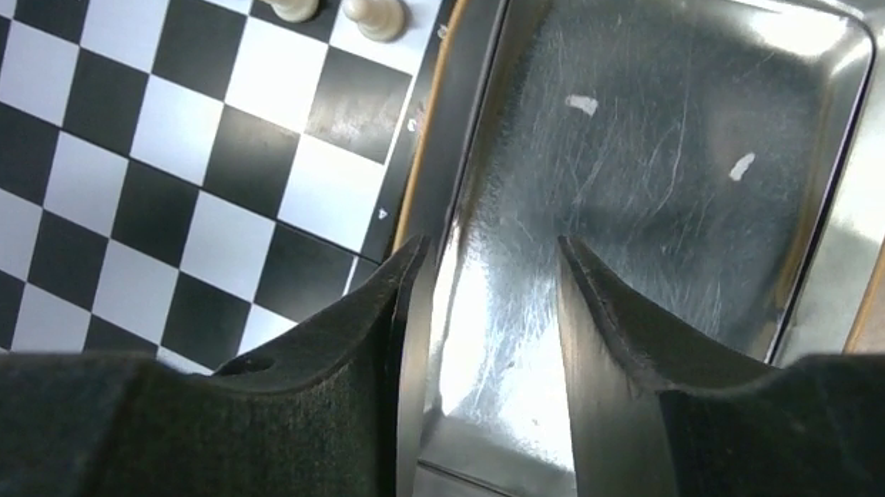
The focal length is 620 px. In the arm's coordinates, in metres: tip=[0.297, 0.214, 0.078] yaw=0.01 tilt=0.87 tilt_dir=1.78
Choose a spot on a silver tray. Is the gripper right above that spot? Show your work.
Silver tray: at (704, 69)
Spot straight below the gripper: (539, 221)
Error right in the picture ~ 0.053 m
Error up in the picture ~ 0.049 m
Picture right, in the arm's axes = (cos(yaw), sin(yaw)) = (cos(0.01), sin(0.01)) = (1.000, 0.010)
Picture up, in the arm's axes = (-sin(yaw), cos(yaw)) = (-0.010, 1.000)
Move = error right * picture right + error up * picture up = 0.053 * (1.000, 0.010) + 0.049 * (-0.010, 1.000) = (0.053, 0.050) m
Goal = tip + move = (0.297, 0.214) + (0.053, 0.050) = (0.350, 0.264) m
Length of the move = sqrt(0.053**2 + 0.050**2) = 0.073 m
Lined up (within 0.02 m)? 0.073 >= 0.02, so no
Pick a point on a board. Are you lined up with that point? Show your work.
Board: at (150, 143)
Spot straight below the gripper: (539, 221)
Error right in the picture ~ -0.139 m
Error up in the picture ~ 0.026 m
Picture right, in the arm's axes = (cos(yaw), sin(yaw)) = (cos(0.01), sin(0.01)) = (1.000, 0.010)
Picture up, in the arm's axes = (-sin(yaw), cos(yaw)) = (-0.010, 1.000)
Move = error right * picture right + error up * picture up = -0.139 * (1.000, 0.010) + 0.026 * (-0.010, 1.000) = (-0.139, 0.025) m
Goal = tip + move = (0.297, 0.214) + (-0.139, 0.025) = (0.158, 0.239) m
Length of the move = sqrt((-0.139)**2 + 0.025**2) = 0.141 m
Lined up (within 0.02 m)? 0.141 >= 0.02, so no
